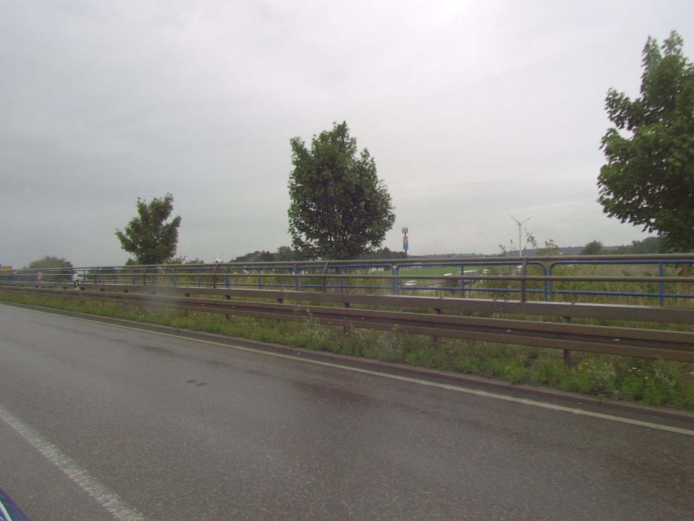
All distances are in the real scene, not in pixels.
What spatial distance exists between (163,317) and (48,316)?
591 centimetres

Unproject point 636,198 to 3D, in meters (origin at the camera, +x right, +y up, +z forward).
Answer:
(6.46, 1.35, 10.48)

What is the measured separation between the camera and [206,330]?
35.2 ft

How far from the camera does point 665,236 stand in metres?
11.2

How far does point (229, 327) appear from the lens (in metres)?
10.3

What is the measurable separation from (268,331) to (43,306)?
14.1 m

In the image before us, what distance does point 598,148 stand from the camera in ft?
35.8

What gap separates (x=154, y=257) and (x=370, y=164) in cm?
2017

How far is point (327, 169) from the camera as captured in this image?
17.9 meters

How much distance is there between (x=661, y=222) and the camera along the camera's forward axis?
9991 millimetres

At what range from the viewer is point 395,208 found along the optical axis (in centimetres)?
1849

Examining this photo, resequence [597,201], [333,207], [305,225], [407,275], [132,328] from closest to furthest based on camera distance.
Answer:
[407,275]
[597,201]
[132,328]
[333,207]
[305,225]

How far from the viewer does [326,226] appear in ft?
61.2

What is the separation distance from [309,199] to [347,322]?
12.1 meters

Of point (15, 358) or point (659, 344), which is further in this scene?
point (15, 358)

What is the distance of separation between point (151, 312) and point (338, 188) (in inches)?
284

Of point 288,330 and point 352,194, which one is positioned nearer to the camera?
point 288,330

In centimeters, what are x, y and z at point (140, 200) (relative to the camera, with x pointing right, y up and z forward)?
(-1363, 387, 3387)

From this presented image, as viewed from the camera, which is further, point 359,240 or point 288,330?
point 359,240

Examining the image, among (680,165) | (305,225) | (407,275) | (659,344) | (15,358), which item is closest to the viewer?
(659,344)

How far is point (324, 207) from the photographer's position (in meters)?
18.0

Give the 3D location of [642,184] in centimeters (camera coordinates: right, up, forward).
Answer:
(671, 168, 1066)

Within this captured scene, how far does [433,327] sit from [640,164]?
6.40m
